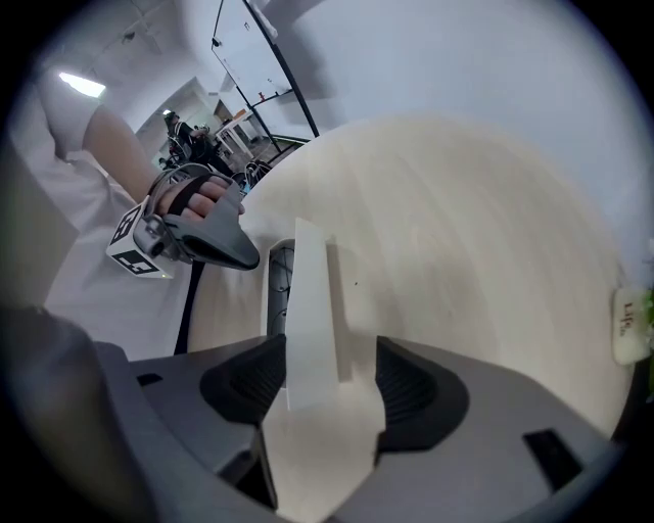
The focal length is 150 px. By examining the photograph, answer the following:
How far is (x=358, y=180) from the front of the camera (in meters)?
0.227

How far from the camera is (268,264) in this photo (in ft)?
0.623

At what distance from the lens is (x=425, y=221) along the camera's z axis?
0.546ft

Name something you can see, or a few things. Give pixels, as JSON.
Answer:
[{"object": "raised white lid", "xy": [308, 305]}]

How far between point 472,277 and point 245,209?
1.273ft

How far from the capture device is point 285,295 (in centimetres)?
17.6

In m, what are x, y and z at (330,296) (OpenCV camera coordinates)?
(0.001, 0.039, 0.167)

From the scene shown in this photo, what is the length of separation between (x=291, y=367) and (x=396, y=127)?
0.450 m

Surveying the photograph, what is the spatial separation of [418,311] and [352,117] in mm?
1341

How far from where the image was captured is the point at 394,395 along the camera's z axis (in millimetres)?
63

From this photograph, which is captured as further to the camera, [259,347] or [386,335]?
[386,335]

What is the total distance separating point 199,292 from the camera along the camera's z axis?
243 millimetres

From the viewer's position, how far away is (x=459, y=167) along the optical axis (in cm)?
18.0

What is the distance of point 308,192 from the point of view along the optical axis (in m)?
0.250

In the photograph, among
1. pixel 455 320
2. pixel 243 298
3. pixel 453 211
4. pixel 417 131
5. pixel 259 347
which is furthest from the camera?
pixel 417 131

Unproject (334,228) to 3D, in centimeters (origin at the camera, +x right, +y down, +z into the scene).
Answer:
(0.7, -4.4, 20.2)

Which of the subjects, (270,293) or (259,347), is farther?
(270,293)

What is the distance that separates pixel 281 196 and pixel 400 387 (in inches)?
12.05
